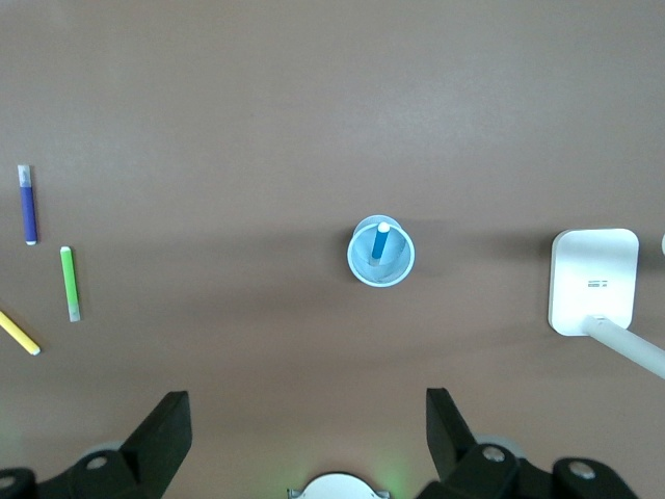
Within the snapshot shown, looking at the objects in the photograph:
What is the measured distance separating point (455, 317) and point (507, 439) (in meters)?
0.236

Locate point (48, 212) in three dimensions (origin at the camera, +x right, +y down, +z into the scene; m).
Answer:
(-0.486, -0.065, 0.675)

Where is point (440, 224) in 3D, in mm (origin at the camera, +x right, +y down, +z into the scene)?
(161, -42, 618)

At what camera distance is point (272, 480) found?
73.5 cm

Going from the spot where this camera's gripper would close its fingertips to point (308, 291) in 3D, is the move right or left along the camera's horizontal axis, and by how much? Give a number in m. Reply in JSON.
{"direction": "left", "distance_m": 0.033}

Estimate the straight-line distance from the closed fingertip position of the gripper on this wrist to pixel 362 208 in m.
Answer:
0.481

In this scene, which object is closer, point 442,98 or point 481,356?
point 442,98

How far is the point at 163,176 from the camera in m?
0.645

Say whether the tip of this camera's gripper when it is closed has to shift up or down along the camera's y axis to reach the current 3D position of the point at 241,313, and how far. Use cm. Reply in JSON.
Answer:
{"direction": "down", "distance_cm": 4.5}

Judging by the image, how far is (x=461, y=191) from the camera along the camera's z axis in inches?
23.84

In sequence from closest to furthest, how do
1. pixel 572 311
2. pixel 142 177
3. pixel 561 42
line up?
pixel 561 42, pixel 572 311, pixel 142 177

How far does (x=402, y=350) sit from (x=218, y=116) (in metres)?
0.474

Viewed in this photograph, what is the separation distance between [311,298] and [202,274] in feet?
0.614

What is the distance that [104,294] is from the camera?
2.280ft

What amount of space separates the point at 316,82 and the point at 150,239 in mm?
370

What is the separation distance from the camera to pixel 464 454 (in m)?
0.109

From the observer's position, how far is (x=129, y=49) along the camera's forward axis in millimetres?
611

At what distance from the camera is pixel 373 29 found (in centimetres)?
57.4

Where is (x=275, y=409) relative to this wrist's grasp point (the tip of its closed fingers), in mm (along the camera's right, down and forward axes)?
(-93, 219, 543)

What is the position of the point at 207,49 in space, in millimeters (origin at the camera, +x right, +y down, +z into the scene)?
(-192, -303, 600)

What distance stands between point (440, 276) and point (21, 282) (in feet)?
2.378

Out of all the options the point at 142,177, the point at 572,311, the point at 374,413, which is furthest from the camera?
the point at 374,413

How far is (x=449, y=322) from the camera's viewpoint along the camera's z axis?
64.7 cm

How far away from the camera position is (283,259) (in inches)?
25.70

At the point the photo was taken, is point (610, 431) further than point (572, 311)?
Yes

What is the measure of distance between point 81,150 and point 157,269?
228 millimetres

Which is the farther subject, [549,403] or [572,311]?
[549,403]
